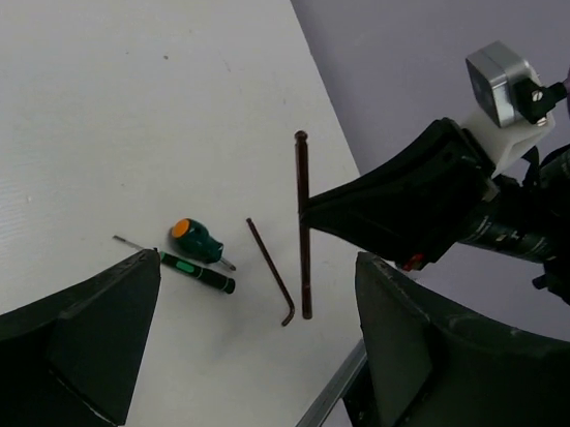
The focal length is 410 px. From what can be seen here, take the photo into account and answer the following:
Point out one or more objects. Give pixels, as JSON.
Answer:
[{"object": "held key", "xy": [305, 258]}]

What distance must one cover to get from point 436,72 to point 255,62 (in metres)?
0.336

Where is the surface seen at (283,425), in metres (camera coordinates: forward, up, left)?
(0.482, -0.253, 0.001)

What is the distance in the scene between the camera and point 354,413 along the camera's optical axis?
58.4cm

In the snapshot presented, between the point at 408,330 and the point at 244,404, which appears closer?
the point at 408,330

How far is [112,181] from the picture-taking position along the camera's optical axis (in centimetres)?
39.2

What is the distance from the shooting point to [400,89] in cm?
78.1

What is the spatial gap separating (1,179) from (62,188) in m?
0.048

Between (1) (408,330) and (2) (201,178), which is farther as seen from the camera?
(2) (201,178)

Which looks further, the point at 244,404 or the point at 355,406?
the point at 355,406

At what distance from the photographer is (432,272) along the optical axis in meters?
0.868

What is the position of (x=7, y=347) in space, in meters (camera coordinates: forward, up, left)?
(0.064, -0.022, 0.046)

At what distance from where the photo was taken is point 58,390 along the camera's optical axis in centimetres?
7.9

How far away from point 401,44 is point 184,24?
41.6cm

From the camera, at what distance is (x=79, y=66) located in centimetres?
39.6

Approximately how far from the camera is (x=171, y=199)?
441mm

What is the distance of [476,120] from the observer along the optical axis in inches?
11.11

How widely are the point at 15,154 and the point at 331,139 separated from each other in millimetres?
548
